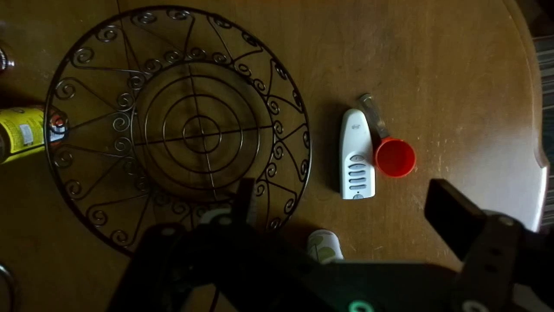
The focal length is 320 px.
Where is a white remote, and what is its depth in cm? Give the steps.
Pixel: (356, 173)
Edge pixels: (357, 109), (357, 199)
Size in pixels = 199 - 109 = 90 px
Actual size ~ 13.0 cm
Distance = focal length * actual size / size in pixels = 320 * 13.0 / 90 = 46.2 cm
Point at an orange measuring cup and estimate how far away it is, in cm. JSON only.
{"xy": [395, 154], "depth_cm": 43.2}
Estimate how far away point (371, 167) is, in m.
0.449
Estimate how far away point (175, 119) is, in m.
0.456
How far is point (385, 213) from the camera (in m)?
0.493
